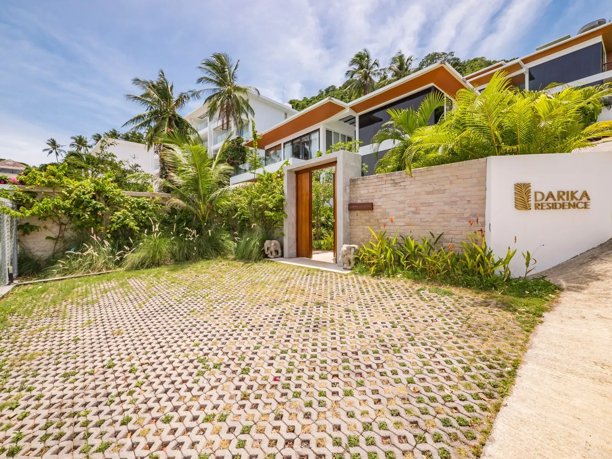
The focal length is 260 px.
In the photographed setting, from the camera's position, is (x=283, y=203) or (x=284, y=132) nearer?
(x=283, y=203)

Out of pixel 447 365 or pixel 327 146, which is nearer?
pixel 447 365

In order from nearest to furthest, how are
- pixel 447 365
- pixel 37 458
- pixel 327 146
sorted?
pixel 37 458 → pixel 447 365 → pixel 327 146

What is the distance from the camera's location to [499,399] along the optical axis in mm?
1827

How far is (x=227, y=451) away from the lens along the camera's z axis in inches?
59.4

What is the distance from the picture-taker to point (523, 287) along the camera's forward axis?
406 centimetres

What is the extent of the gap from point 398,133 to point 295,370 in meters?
6.45

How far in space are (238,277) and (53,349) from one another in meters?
3.24

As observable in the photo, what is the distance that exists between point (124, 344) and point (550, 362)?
4.26m

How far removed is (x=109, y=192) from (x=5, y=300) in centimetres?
365

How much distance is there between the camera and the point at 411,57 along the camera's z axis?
22906 mm

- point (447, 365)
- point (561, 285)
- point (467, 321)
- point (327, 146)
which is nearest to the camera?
point (447, 365)

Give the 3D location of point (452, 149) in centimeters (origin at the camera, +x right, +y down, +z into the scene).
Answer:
(317, -173, 553)

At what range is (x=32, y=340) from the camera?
3.05 meters

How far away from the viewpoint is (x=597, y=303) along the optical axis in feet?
10.6

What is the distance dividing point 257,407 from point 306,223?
670cm

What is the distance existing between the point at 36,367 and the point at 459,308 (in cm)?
489

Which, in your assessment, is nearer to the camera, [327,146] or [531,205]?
[531,205]

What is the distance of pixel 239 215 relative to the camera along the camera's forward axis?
866 centimetres

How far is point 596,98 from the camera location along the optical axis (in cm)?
491

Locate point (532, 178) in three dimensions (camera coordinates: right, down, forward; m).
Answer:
(3.99, -0.91, 4.50)

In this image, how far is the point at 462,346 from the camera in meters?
2.58

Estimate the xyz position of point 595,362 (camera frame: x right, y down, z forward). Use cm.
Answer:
(247, 113, 218)
